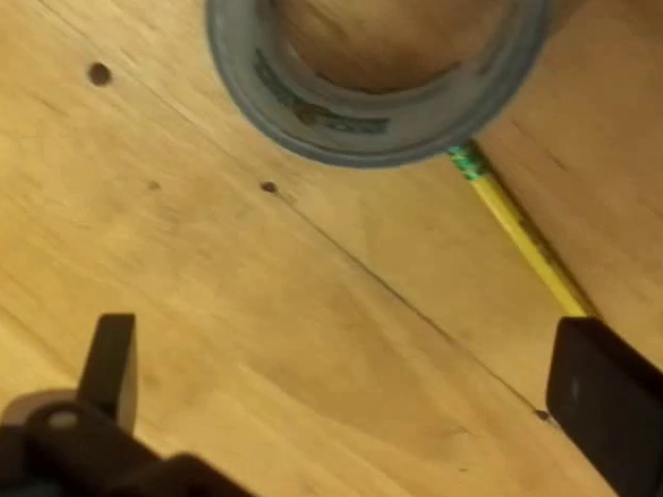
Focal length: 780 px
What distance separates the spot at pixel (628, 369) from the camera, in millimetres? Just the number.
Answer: 146
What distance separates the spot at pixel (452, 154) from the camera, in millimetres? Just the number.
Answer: 272
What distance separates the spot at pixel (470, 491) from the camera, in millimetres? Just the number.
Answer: 360
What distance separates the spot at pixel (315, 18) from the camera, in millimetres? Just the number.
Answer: 261
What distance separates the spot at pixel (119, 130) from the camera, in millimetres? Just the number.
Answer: 294
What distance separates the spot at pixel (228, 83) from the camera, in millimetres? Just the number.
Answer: 225
